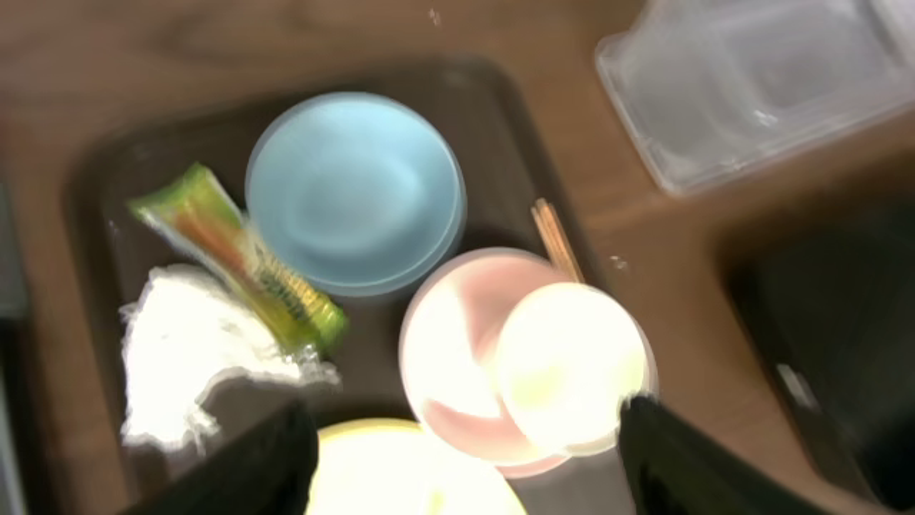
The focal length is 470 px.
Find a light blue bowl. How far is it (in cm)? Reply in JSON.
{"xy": [358, 198], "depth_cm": 30.9}
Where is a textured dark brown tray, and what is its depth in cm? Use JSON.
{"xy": [455, 90], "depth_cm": 34.6}
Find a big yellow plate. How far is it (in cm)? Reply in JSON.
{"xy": [389, 471], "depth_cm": 26.9}
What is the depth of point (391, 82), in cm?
33.8
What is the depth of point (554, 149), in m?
0.351
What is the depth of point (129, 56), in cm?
31.0
